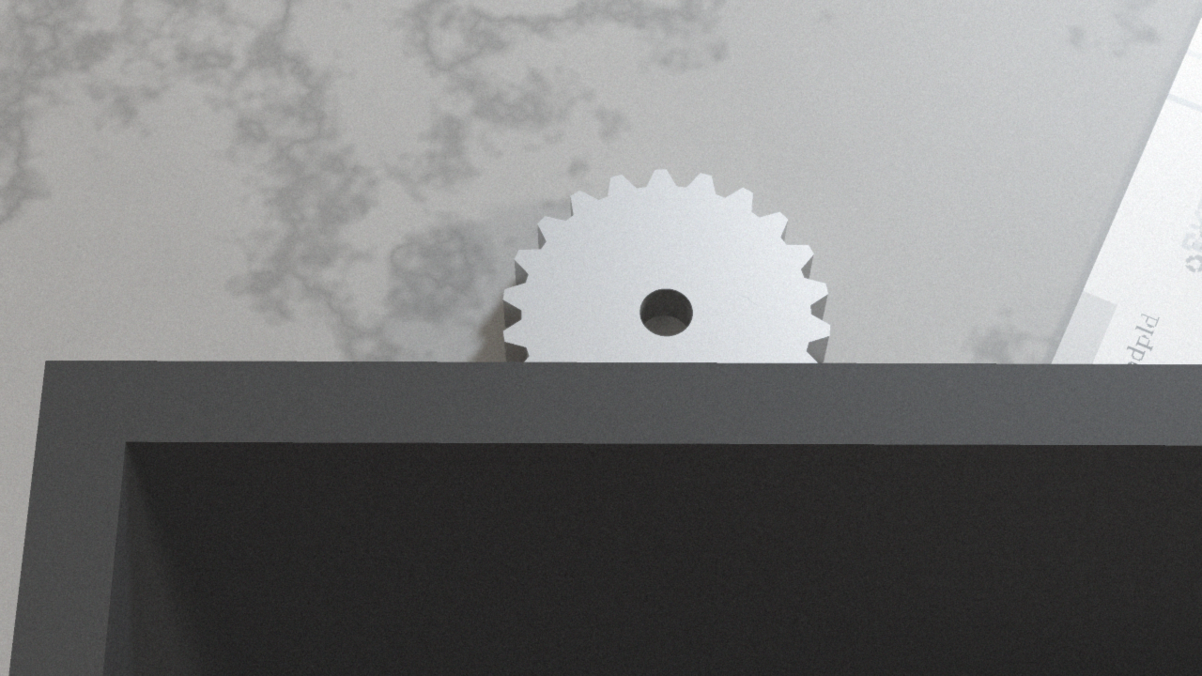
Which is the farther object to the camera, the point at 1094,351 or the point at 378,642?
the point at 1094,351

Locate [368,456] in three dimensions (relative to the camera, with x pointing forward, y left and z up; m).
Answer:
(0.235, 0.024, -0.012)

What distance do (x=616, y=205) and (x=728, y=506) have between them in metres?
0.128

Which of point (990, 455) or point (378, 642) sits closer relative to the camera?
point (990, 455)

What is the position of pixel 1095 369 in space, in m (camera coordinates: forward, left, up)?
(0.236, -0.051, -0.003)

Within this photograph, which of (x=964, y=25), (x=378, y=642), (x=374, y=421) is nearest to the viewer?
(x=374, y=421)

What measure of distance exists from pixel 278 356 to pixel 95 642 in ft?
0.486

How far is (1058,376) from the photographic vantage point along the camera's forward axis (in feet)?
0.773

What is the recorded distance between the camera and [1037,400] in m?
0.234

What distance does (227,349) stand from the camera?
36.9 cm

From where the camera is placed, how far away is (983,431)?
0.233 m

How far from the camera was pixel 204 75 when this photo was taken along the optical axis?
39.1cm

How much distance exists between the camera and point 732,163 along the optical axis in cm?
38.4

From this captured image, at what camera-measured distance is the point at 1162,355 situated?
36.8 centimetres

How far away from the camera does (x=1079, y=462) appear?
0.236 m

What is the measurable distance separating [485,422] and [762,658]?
0.078 meters

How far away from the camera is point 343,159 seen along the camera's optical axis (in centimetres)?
38.4

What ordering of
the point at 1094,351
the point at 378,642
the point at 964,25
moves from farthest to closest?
the point at 964,25, the point at 1094,351, the point at 378,642

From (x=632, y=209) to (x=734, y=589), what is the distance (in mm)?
110

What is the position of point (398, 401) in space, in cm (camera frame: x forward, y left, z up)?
(23.4, 2.1, -0.6)

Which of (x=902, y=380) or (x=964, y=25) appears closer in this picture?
(x=902, y=380)
